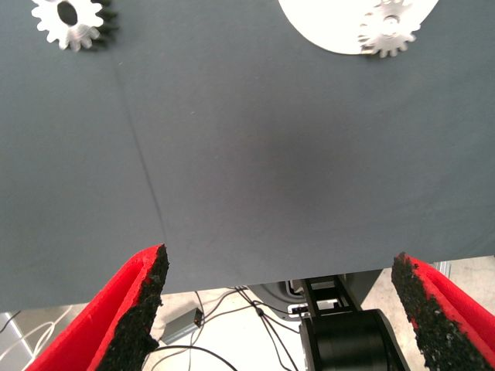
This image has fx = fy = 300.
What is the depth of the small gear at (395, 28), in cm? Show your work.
Real size ~ 4.7 cm
Opposite edges: (360, 28), (418, 28)
Size in pixels = 418 - 360 = 58 px
Distance from the camera = focal length * real size / size in pixels = 300 * 4.7 / 58 = 24.3 cm
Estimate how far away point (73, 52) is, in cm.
25.5
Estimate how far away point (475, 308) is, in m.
0.071
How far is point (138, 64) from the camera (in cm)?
26.0
